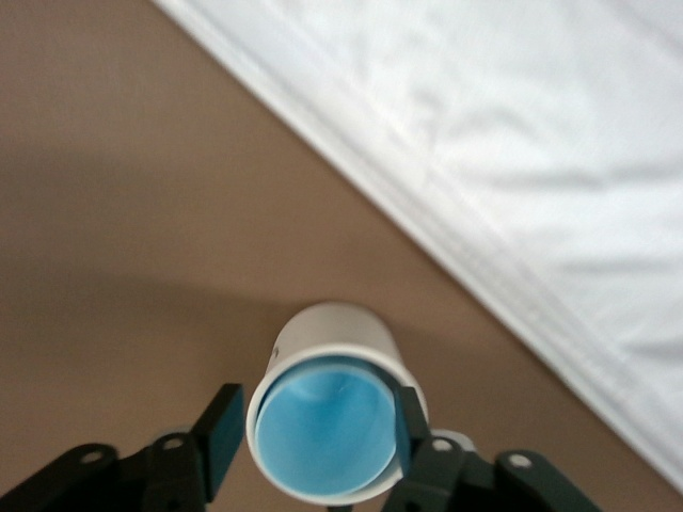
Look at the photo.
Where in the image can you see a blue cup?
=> (320, 433)
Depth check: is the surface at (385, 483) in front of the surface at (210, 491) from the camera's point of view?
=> no
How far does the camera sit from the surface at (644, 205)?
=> approximately 28.2 cm
